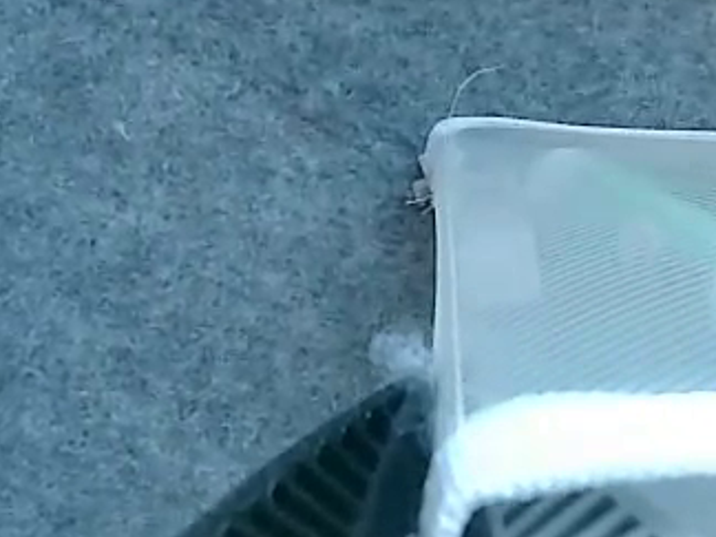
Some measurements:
Q1. Where along the depth axis is the spot at (250, 85), counting from the camera?
(a) 6.6 cm
(b) 29.4 cm
(c) 17.8 cm
(d) 10.8 cm
A1. b

Q2. Work out how far the spot at (255, 250) is from the camera's viewpoint.
(a) 28.9 cm
(b) 8.4 cm
(c) 15.5 cm
(d) 53.6 cm
A2. a

Q3. From this vantage point, how far off is the spot at (7, 511)?
(a) 40.2 cm
(b) 28.5 cm
(c) 20.3 cm
(d) 14.4 cm
A3. b

Q4. From where this photo was taken, how far away is the spot at (427, 138)?
(a) 14.7 cm
(b) 7.5 cm
(c) 56.6 cm
(d) 28.9 cm
A4. d

Q5. How far back from the lens is the spot at (301, 352)?
(a) 20.0 cm
(b) 28.5 cm
A5. b

Q6. What's the camera's distance to the spot at (32, 45)?
(a) 30.0 cm
(b) 9.7 cm
(c) 14.2 cm
(d) 20.6 cm
A6. a

